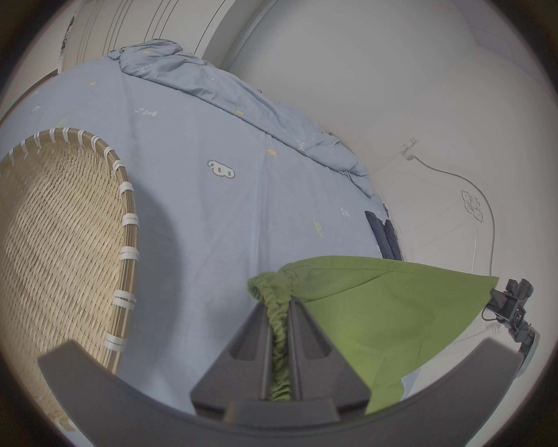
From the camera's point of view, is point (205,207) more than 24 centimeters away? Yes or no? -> No
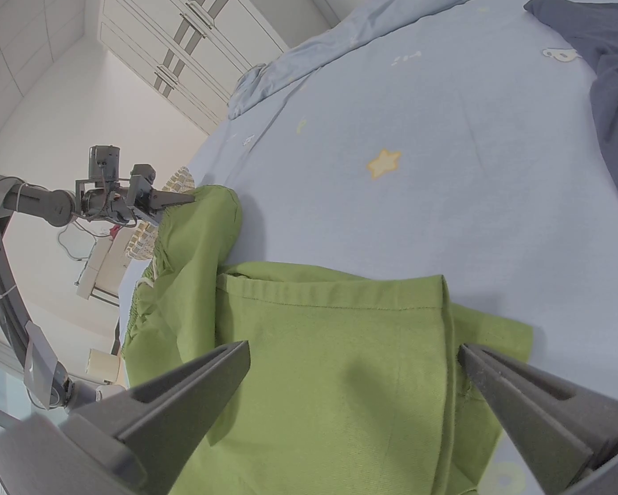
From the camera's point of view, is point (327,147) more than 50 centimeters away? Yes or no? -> No
